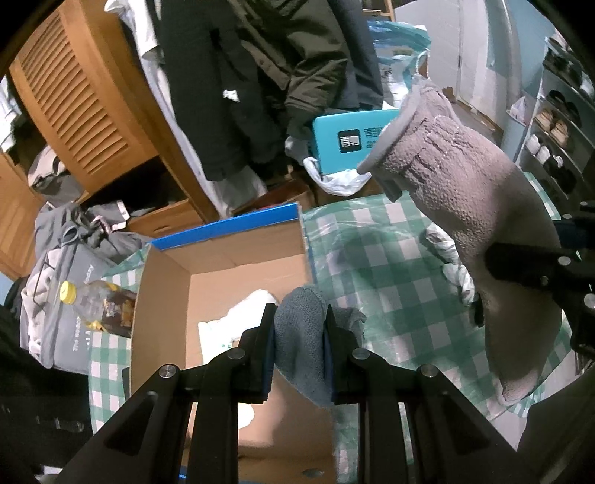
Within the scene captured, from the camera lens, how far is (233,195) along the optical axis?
2.462ft

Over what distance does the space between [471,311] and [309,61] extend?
0.54 meters

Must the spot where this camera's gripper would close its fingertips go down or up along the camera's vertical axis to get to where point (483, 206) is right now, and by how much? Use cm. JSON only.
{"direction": "up", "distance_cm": 5.4}

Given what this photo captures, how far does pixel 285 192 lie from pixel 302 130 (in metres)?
0.34

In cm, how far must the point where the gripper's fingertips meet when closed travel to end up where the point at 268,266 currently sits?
23.2

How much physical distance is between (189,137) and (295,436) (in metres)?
0.62

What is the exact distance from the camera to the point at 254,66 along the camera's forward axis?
0.38 meters

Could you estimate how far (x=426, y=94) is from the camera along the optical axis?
0.08 metres

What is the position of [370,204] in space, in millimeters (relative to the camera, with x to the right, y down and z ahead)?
(126, -79, 368)

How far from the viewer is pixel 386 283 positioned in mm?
303

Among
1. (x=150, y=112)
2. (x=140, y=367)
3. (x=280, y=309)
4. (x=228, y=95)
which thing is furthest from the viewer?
(x=150, y=112)

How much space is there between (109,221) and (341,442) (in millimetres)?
1057

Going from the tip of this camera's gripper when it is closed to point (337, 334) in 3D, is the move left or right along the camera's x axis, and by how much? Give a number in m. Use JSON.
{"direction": "right", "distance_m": 0.018}

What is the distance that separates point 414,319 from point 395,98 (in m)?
0.51

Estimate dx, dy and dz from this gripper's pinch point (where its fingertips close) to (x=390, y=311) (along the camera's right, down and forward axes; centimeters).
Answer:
(12.7, 4.6, 15.0)

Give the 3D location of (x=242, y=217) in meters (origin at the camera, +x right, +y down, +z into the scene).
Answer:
(-0.065, -0.040, 0.269)

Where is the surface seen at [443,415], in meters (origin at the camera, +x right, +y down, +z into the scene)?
(0.045, 0.050, 0.044)

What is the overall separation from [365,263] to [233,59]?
0.50 metres

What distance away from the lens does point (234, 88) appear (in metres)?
0.42

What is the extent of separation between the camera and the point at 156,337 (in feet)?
0.84

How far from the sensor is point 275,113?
0.52m

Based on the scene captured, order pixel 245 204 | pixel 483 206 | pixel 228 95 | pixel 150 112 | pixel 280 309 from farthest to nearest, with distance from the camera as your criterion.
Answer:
pixel 245 204
pixel 150 112
pixel 228 95
pixel 280 309
pixel 483 206

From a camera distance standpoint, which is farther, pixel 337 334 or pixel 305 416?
pixel 305 416

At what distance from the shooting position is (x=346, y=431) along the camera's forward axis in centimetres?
21.1

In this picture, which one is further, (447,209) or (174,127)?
(174,127)

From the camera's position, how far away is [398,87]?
419mm

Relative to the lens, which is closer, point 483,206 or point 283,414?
point 483,206
